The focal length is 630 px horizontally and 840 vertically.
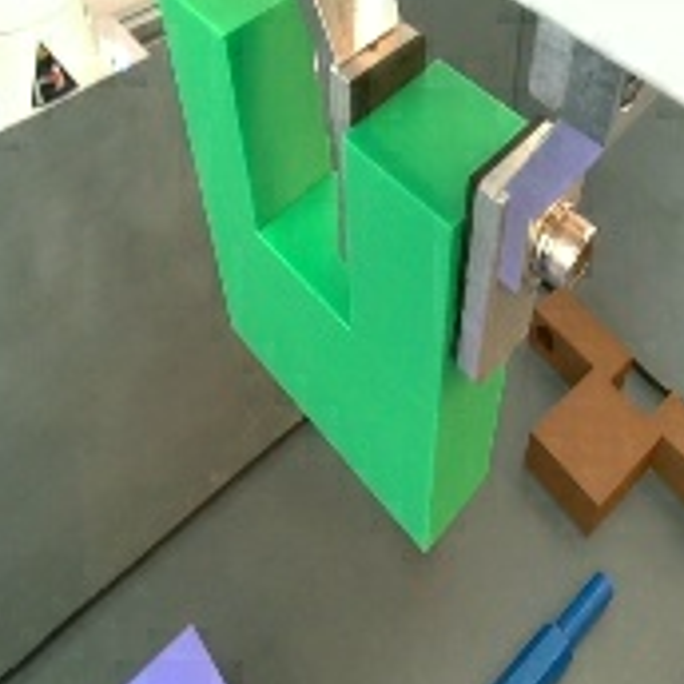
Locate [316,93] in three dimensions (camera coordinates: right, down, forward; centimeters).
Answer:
(-0.7, -5.4, 18.7)

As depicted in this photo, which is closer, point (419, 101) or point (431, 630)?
point (419, 101)

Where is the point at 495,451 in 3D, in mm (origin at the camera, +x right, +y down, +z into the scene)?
(112, 60, 443)

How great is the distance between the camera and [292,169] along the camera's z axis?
0.633ft

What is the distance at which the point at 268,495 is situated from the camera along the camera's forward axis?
0.432 metres

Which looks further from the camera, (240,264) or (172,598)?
(172,598)

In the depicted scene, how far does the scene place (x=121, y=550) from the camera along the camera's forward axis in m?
0.399

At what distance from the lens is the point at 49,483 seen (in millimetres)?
381

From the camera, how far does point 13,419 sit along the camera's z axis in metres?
0.373

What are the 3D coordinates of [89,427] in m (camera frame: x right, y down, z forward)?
(-0.154, 0.040, 0.391)

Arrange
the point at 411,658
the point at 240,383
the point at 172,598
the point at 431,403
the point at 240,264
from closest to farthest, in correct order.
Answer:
1. the point at 431,403
2. the point at 240,264
3. the point at 411,658
4. the point at 172,598
5. the point at 240,383

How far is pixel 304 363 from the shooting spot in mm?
206

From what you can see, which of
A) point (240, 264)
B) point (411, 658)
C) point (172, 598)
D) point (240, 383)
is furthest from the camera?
point (240, 383)

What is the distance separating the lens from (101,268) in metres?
0.397

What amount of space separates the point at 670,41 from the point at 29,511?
0.390 metres

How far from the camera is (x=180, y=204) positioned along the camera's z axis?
0.419 m

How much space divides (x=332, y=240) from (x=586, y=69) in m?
0.101

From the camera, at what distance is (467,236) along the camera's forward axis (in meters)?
0.128

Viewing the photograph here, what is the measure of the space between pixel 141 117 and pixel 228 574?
8.81 inches

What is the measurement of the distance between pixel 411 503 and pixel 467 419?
30 mm

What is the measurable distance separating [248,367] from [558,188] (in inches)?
13.51

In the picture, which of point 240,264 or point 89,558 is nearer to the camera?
point 240,264
